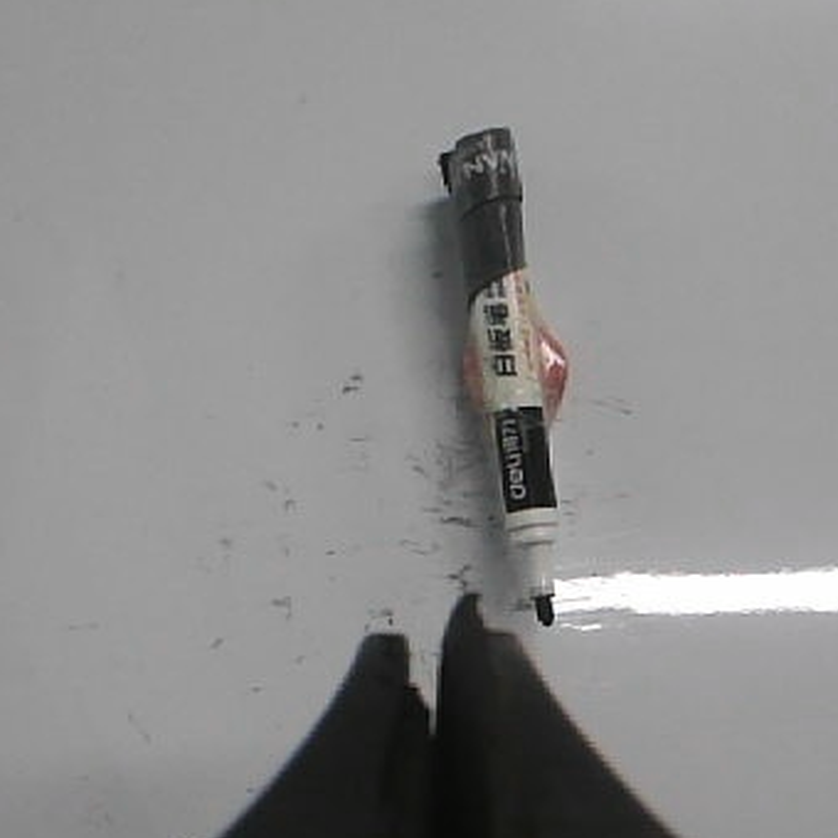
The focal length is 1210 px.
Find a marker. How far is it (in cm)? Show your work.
Pixel: (511, 348)
Edge pixels: (461, 141), (554, 531)
Apparent size = sqrt((554 - 461)^2 + (531 - 141)^2) = 401 px
Physical size ≈ 11.3 cm
Depth = focal length * physical size / apparent size = 1210 * 11.3 / 401 = 34.1 cm
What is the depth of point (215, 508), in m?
0.346
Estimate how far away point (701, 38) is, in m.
0.370
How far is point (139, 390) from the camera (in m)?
0.352
